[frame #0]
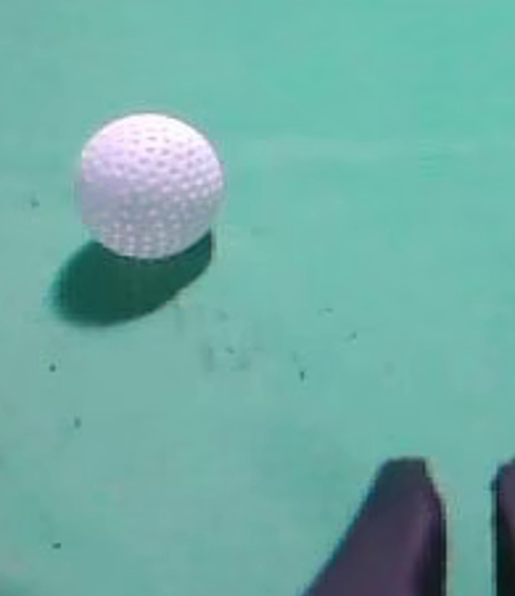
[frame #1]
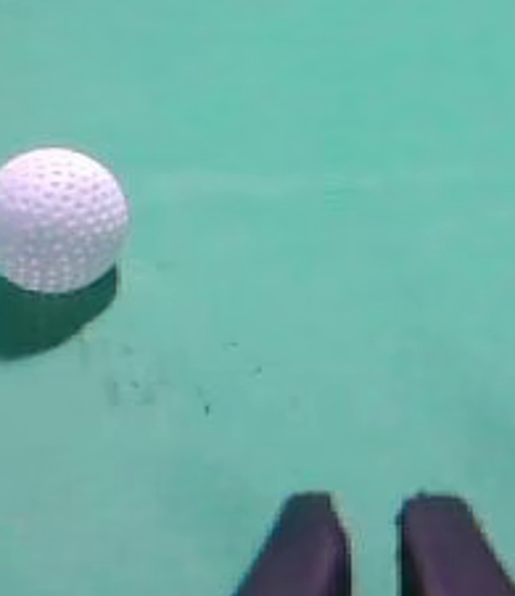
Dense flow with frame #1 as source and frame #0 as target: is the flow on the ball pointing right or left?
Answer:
right
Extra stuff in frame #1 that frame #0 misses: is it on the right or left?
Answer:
right
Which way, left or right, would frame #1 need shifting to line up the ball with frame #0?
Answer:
right
